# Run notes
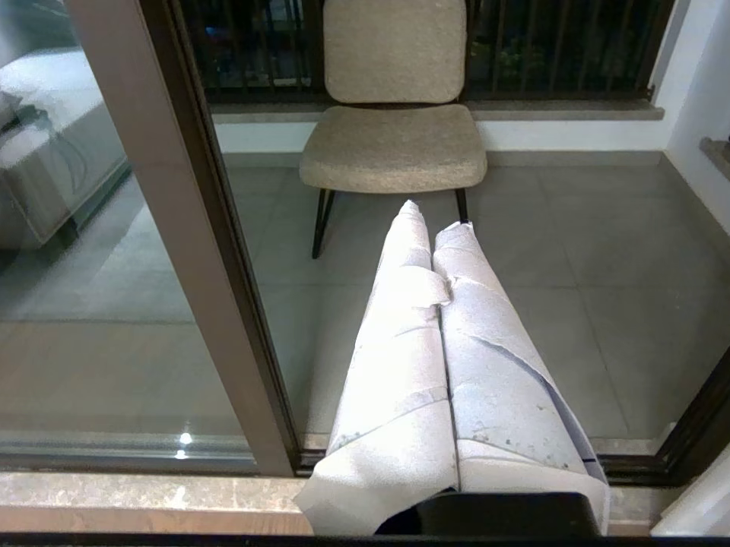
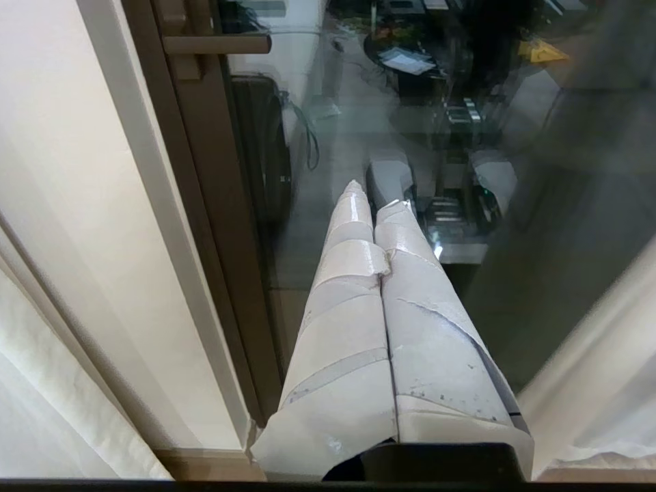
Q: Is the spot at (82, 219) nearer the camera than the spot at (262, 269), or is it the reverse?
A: the spot at (82, 219)
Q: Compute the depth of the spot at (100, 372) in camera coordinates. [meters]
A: around 0.84 m
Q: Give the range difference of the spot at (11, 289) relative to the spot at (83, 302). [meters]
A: around -0.15 m
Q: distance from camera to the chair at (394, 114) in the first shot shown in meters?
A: around 1.93 m
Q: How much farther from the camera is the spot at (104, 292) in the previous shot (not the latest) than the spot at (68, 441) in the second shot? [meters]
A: 0.12 m
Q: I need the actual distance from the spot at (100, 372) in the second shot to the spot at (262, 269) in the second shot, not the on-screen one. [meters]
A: around 0.38 m
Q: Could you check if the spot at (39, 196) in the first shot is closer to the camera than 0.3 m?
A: no
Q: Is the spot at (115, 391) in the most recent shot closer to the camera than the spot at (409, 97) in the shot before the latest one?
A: yes
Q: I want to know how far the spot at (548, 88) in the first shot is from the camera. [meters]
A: around 2.18 m
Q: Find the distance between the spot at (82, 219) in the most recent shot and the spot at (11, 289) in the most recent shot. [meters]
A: around 0.12 m
